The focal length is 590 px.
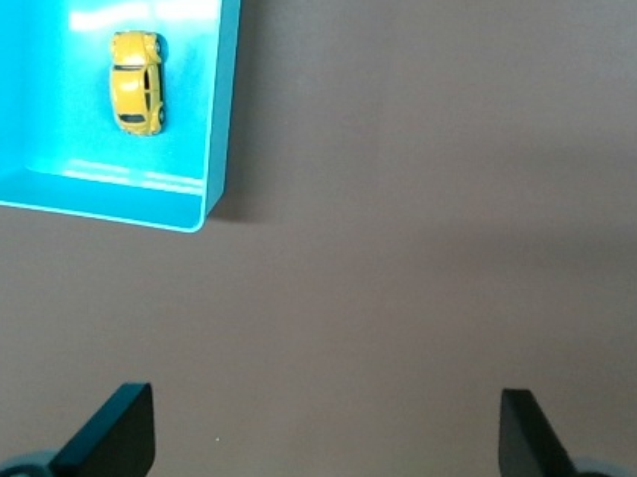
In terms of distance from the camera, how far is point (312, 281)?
2.179 feet

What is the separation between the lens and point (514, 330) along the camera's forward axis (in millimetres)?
655

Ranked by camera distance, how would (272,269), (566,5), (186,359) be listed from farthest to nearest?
(186,359) → (272,269) → (566,5)

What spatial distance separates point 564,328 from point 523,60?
0.301m

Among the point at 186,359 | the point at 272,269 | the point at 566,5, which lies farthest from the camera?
the point at 186,359

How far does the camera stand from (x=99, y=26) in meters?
0.611

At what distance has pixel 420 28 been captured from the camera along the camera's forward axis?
0.573 metres

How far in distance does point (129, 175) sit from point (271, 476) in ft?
1.306

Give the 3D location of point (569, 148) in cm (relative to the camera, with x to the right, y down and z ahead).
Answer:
(26.1, -9.4, 59.0)

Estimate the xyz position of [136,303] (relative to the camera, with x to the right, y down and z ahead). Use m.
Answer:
(-0.207, 0.073, 0.695)

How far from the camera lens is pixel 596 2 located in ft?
1.793

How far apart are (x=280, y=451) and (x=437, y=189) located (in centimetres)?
37.1

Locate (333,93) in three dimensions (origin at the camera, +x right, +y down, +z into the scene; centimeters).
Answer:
(1.6, -15.0, 60.2)

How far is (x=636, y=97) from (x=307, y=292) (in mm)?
404

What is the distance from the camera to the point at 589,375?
661mm

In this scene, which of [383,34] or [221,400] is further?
[221,400]

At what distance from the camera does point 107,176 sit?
0.658 m

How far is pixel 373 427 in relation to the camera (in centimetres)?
70.9

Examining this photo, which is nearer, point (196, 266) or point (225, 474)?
point (196, 266)

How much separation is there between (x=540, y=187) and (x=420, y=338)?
0.214 meters

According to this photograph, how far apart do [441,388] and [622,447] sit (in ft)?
0.749

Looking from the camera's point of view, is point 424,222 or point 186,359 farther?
point 186,359

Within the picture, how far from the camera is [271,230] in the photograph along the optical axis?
652mm
